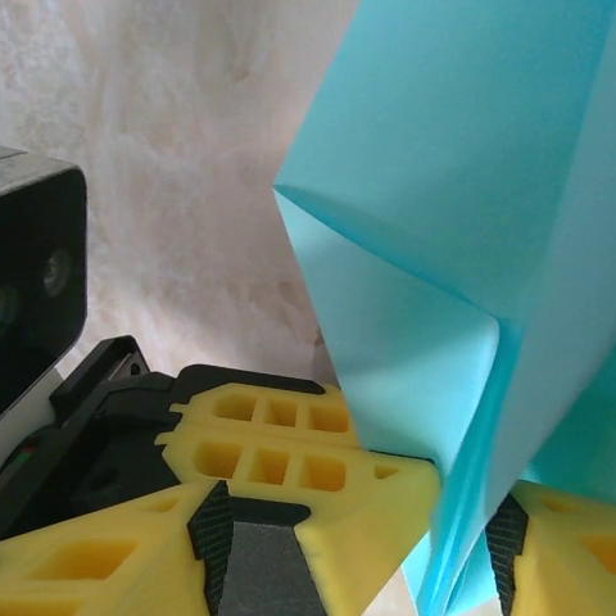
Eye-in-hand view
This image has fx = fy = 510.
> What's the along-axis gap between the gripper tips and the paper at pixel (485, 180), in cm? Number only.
2.1
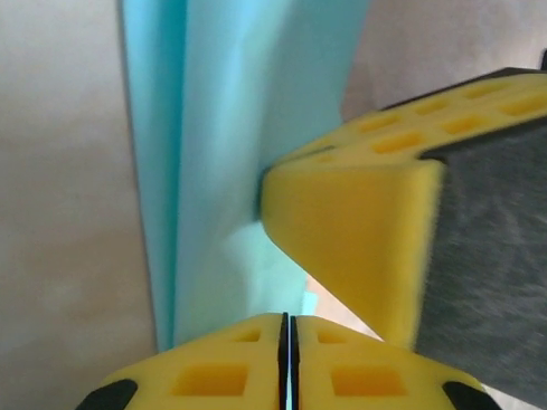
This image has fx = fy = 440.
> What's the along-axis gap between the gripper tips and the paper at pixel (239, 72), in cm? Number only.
1.5
